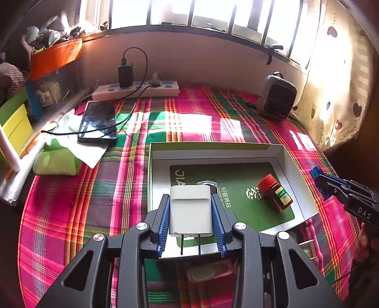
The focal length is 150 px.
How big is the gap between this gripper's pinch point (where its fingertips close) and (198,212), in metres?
0.027

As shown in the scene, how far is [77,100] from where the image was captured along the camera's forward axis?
351 mm

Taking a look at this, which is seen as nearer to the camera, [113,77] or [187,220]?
[187,220]

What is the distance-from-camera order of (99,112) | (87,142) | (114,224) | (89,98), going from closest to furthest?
(114,224) < (87,142) < (99,112) < (89,98)

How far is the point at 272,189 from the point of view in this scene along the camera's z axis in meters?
0.179

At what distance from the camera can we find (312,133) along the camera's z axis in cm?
46.9

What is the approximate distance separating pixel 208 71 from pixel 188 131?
0.322m

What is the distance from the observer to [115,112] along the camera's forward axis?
30.1cm

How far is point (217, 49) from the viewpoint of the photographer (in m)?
0.390

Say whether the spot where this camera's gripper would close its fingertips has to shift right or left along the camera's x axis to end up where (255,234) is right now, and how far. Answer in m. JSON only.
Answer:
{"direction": "right", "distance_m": 0.037}

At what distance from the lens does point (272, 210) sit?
0.184 meters

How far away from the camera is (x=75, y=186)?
6.58 inches

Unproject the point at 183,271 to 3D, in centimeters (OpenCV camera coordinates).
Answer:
(-0.7, 11.9, 12.4)

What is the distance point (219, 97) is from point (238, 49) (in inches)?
8.44

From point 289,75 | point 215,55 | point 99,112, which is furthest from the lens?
point 289,75

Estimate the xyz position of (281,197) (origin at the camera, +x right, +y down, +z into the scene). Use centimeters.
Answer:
(12.7, 4.9, 16.7)

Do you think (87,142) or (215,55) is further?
(215,55)

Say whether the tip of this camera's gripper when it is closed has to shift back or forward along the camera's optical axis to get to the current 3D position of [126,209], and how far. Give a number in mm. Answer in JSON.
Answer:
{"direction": "forward", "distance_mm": 32}

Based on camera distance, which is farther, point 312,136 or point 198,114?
point 312,136

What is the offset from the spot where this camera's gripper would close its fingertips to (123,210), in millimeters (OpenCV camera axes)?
(-82, 27, 31)

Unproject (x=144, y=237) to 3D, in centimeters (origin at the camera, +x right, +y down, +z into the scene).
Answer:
(-2.5, 4.3, 7.2)

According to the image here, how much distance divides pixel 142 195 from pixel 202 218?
0.342ft

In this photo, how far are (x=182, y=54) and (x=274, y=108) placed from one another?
34.6 cm

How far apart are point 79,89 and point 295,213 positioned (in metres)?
0.730

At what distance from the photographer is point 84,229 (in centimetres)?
13.3

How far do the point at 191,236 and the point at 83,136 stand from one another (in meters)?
0.222

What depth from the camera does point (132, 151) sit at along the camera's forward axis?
0.226 metres
